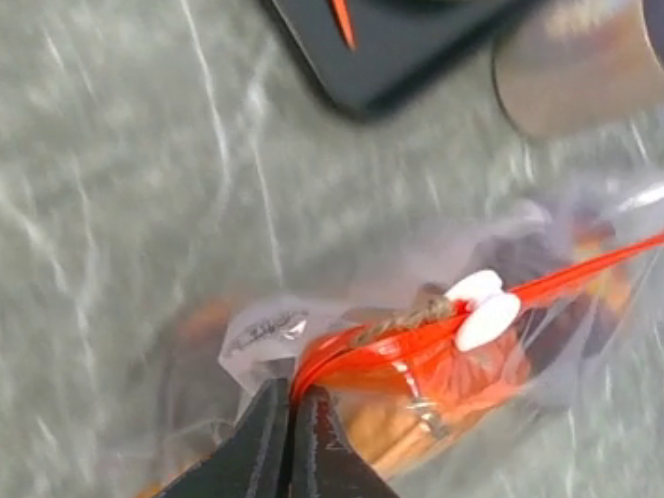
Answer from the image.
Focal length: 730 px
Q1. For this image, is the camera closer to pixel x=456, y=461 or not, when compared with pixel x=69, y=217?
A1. no

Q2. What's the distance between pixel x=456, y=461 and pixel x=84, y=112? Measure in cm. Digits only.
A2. 29.4

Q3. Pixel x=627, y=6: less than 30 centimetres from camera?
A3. no

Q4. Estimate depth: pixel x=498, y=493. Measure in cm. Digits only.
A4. 46.6

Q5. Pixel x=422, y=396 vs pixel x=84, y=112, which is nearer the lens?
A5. pixel x=422, y=396

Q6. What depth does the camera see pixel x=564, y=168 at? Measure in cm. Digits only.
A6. 54.8

